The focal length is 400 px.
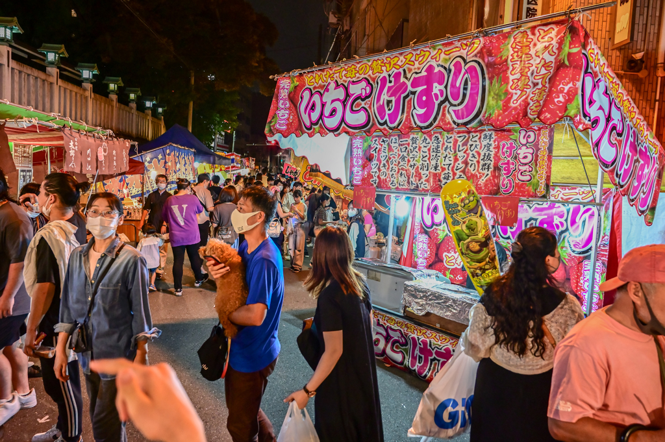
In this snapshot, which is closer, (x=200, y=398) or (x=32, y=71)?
(x=200, y=398)

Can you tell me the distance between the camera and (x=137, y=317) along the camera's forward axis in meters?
2.56

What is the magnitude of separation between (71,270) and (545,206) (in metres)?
5.65

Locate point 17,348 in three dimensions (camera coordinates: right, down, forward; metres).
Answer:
(-2.76, 1.12, 3.53)

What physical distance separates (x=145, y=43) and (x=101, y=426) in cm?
1632

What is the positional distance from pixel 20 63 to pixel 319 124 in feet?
22.7

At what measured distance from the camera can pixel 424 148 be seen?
532 centimetres

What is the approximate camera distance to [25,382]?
365 cm

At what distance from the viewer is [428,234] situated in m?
6.23

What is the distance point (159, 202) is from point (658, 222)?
8000mm

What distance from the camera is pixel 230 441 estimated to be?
332cm

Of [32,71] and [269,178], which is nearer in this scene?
[32,71]

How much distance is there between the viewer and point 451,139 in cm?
514

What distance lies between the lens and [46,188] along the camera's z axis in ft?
10.3

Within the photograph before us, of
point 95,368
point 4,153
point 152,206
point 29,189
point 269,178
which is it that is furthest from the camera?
point 269,178

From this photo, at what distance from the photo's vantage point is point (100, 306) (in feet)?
8.18

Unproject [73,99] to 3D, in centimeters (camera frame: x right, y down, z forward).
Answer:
(-663, -310, 1027)

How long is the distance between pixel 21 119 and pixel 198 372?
16.3ft

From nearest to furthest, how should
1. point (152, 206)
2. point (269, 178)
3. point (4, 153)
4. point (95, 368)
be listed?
1. point (95, 368)
2. point (4, 153)
3. point (152, 206)
4. point (269, 178)

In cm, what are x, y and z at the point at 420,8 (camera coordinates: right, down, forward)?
(228, -550, 1041)

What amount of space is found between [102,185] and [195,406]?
27.9ft

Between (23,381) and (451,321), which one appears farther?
(451,321)

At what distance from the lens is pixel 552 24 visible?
313 cm
